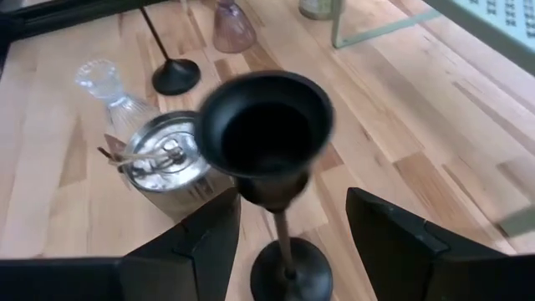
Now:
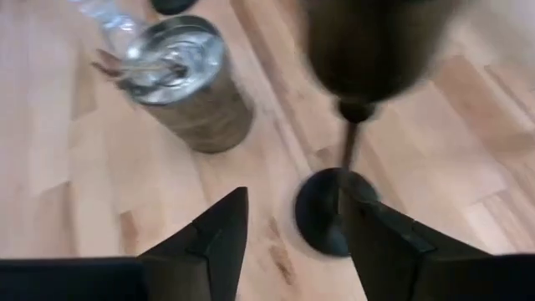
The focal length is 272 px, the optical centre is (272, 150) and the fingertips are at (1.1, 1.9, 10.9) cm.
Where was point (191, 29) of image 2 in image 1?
[189, 121]
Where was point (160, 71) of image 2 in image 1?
[159, 158]
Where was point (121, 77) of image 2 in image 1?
[123, 162]
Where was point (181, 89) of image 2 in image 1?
[177, 177]
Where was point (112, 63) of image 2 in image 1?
[116, 148]
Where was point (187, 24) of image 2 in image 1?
[186, 117]
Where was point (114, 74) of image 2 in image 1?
[116, 159]
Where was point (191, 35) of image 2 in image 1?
[188, 127]
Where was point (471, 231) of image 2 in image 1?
out of view
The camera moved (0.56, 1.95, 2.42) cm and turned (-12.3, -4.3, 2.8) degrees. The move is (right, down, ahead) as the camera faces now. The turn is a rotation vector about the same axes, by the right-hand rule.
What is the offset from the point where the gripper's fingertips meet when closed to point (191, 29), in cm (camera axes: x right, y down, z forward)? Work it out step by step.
In image 1: (189, 121)
Lens distortion: small
Corrected for the turn = (189, 121) rotated by (12.3, 4.3, -2.8) degrees = (205, 65)
Shift in y = 65 - 29 = 36 px
Pixels from centre = 65 - 150 = -85 px
Depth = (focal length * move down - pixels from centre * move ahead) / shift = (272 * 1.95 - (-85) * 2.42) / 36 = (530.4 - (-205.7)) / 36 = 736.1 / 36 = 20.4 cm
Right of the camera ~ -6.2 cm
Down from the camera ~ -9.2 cm
Offset = (right, down, depth) - fingertips = (-6.2, -9.2, 20.4) - (1.1, 1.9, 10.9) = (-7.3, -11.1, 9.5) cm
Between the fingers? no
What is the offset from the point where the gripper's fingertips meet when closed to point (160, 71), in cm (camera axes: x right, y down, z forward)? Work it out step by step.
In image 1: (159, 158)
Lens distortion: small
Corrected for the turn = (159, 158) rotated by (12.3, 4.3, -2.8) degrees = (180, 105)
Shift in y = 105 - 71 = 34 px
Pixels from centre = 105 - 150 = -45 px
Depth = (focal length * move down - pixels from centre * move ahead) / shift = (272 * 1.95 - (-45) * 2.42) / 34 = (530.4 - (-108.9)) / 34 = 639.3 / 34 = 18.8 cm
Right of the camera = (x - centre x) * depth / focal length = (160 - 272) * 18.8 / 272 = -7.7 cm
Down from the camera = (y - centre y) * depth / focal length = (71 - 150) * 18.8 / 272 = -5.5 cm
Offset = (right, down, depth) - fingertips = (-7.7, -5.5, 18.8) - (1.1, 1.9, 10.9) = (-8.8, -7.4, 7.9) cm
Between the fingers? no
